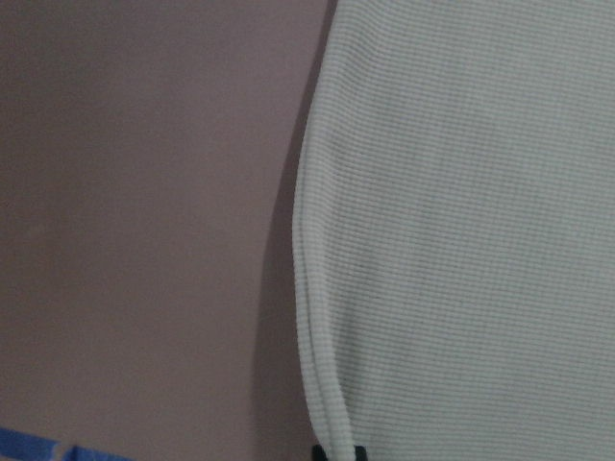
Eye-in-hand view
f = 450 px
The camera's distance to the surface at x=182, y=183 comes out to 15.9 centimeters.
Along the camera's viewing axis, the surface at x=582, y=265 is 16.4 centimeters out.
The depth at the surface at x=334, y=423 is 14.1 centimeters.
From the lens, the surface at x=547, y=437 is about 16.4 centimeters away.
